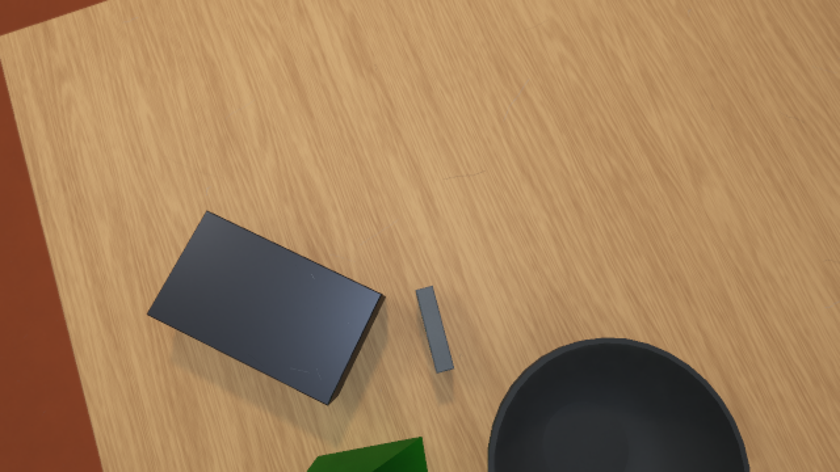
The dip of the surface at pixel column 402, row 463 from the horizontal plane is 63 deg.
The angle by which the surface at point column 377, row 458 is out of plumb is 0 deg.
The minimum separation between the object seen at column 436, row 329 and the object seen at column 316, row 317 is 0.8 inches.
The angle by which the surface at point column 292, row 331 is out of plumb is 90 deg.
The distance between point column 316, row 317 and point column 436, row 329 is 2.8 inches.
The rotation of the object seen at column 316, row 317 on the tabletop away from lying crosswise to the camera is 25 deg.
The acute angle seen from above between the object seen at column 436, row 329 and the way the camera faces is 16 deg.
